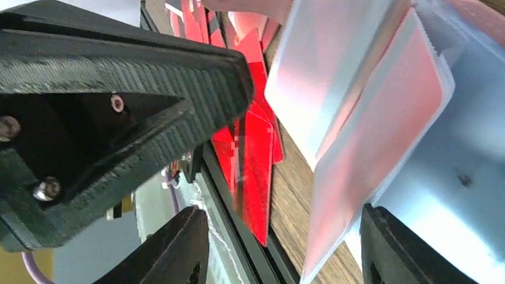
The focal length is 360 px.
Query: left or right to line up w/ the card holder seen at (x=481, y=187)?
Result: Right, judging by the image.
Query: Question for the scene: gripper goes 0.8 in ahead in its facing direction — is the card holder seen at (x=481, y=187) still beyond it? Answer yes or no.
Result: No
